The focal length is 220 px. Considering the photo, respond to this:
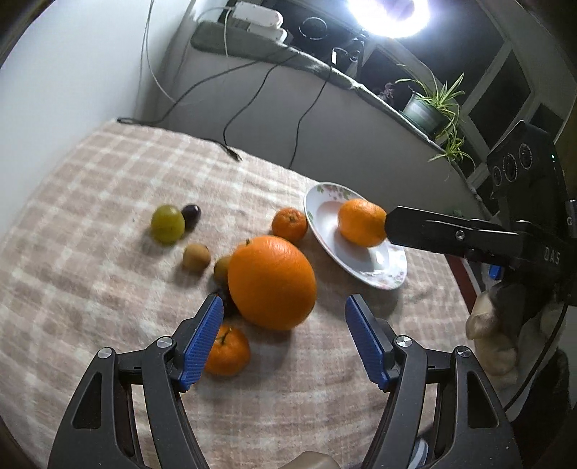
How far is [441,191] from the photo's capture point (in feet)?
2.405

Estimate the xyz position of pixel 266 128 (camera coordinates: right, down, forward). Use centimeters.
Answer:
(-4.8, -30.2, 55.2)

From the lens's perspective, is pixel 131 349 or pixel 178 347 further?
pixel 131 349

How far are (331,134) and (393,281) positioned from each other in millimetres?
474

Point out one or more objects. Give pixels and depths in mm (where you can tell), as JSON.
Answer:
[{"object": "green fruit", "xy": [167, 224], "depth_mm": 173}, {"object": "big orange", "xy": [273, 282], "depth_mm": 144}, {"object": "checked blanket", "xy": [89, 252]}]

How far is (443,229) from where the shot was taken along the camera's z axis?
84 millimetres

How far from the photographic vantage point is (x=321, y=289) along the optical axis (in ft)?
0.778

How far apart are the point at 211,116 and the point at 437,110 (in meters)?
0.714

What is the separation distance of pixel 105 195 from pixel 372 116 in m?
0.637

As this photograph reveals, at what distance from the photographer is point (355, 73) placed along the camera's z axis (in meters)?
0.988

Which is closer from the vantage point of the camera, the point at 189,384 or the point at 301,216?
the point at 189,384

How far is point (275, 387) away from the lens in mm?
146

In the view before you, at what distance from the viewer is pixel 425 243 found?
0.092 metres

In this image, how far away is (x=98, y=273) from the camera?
0.133 m

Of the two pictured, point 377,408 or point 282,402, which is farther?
point 377,408

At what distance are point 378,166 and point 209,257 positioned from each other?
2.157 feet

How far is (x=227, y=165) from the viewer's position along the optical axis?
0.297m

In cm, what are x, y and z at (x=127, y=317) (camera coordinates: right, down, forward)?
(-11.7, 5.8, 12.8)
